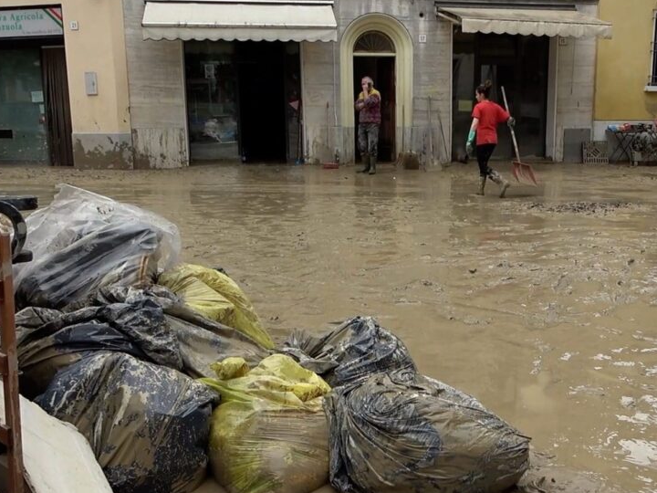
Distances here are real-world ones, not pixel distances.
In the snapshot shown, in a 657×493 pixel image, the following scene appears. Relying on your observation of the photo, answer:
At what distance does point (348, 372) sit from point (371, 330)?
0.24 m

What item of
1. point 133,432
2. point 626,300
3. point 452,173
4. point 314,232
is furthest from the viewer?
point 452,173

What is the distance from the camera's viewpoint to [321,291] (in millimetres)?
5430

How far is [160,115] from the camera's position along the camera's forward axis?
48.9 feet

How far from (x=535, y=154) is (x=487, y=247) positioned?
35.6 ft

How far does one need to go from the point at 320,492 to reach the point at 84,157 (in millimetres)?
13324

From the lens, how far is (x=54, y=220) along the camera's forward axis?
411cm

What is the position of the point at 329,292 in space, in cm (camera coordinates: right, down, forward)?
(1, 33, 540)

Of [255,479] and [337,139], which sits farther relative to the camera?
[337,139]

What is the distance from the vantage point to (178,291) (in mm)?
3785

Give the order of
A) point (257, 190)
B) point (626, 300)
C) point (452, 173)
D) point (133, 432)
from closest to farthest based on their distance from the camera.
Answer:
point (133, 432) < point (626, 300) < point (257, 190) < point (452, 173)

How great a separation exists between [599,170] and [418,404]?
523 inches

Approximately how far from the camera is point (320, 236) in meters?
7.51

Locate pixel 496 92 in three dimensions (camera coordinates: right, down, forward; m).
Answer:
(3.77, -3.44, 17.02)

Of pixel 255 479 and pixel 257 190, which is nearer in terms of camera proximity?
pixel 255 479

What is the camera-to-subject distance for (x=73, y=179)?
13010 millimetres

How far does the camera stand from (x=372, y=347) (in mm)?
3282

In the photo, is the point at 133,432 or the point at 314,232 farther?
the point at 314,232

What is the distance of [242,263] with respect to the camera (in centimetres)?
631

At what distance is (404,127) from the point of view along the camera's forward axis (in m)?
15.8

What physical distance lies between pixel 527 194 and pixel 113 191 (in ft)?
19.6

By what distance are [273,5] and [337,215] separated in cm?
728

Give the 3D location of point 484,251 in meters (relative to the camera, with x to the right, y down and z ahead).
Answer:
(1.39, 0.04, 6.75)
